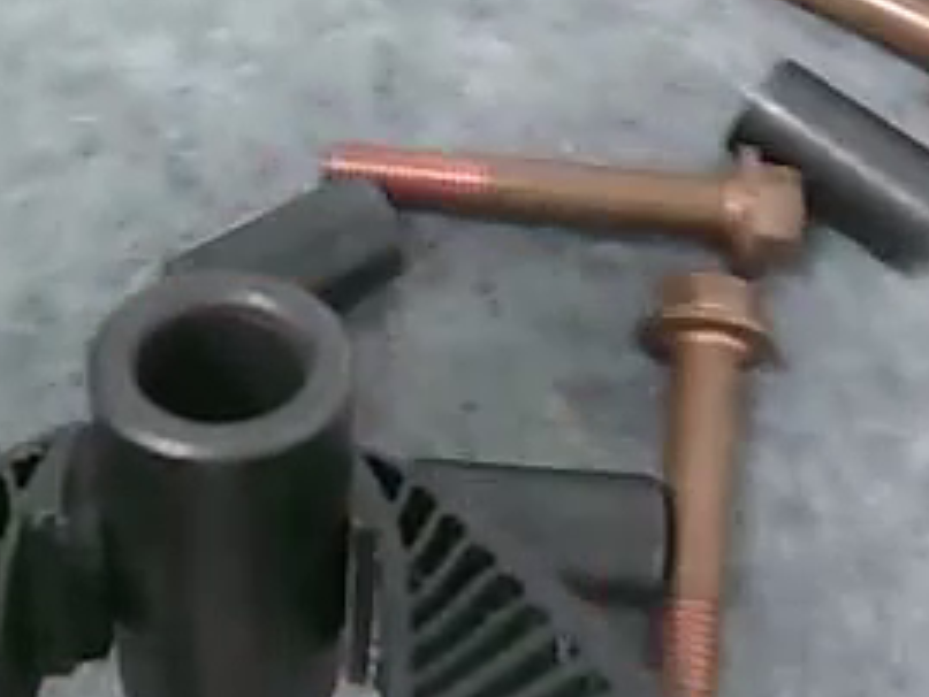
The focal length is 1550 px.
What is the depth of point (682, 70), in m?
0.270
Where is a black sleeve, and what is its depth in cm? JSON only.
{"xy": [215, 550], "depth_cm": 11.4}
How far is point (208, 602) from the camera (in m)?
0.118
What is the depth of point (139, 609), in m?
0.121
